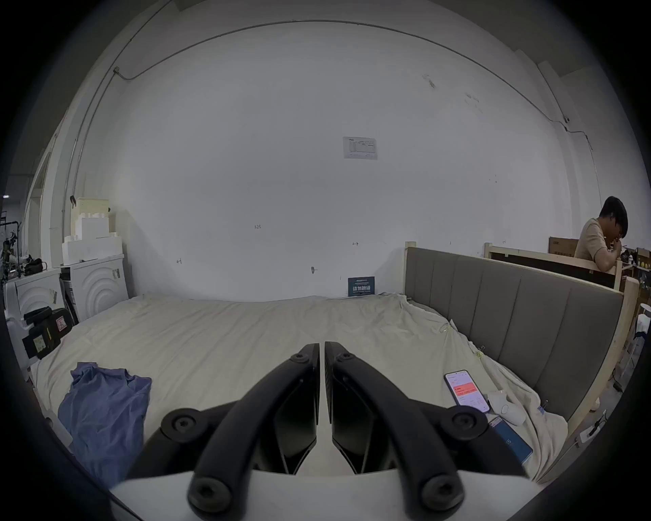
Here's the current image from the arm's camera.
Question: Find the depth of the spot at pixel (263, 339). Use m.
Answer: 0.674 m.

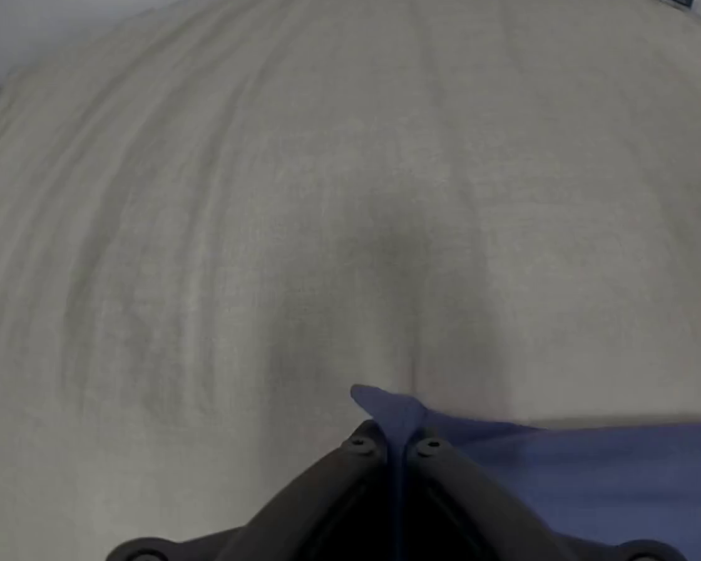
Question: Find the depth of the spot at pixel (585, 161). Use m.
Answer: 0.161 m.

